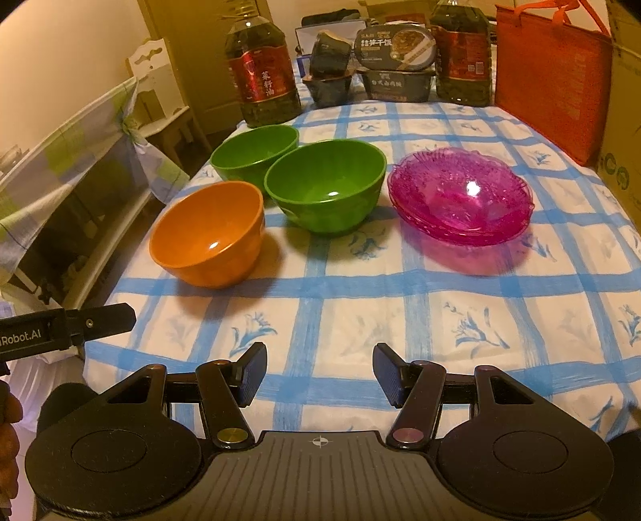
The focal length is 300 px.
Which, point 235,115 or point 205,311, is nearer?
point 205,311

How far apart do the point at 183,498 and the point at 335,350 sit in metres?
0.243

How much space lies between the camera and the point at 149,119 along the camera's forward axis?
1541mm

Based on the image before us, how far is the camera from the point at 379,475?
0.046 metres

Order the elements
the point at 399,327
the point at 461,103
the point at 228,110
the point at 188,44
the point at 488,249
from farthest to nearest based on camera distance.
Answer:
the point at 228,110 > the point at 188,44 > the point at 461,103 > the point at 488,249 > the point at 399,327

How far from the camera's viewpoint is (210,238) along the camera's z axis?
1.264 ft

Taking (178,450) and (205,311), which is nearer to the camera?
(178,450)

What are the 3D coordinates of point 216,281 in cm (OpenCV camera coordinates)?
(-11.6, 0.4, 31.9)

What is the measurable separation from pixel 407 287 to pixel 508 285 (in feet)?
0.377

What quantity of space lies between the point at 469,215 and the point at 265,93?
56.6cm

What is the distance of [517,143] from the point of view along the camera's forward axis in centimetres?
45.0

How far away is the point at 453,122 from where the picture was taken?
53.8 centimetres

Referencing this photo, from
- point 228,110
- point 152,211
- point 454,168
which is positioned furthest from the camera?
point 228,110

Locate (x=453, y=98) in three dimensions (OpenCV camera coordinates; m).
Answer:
(0.337, -0.454, 0.608)

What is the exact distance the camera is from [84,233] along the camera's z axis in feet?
3.872

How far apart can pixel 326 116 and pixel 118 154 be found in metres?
0.782

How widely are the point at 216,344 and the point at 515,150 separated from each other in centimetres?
58.1

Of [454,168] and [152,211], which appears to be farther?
[152,211]

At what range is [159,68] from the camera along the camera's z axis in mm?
1212

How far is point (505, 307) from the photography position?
25.6 centimetres

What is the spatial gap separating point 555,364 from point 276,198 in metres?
0.329

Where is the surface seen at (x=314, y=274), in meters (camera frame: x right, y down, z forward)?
(-0.007, -0.003, 0.339)

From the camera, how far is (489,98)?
0.592m
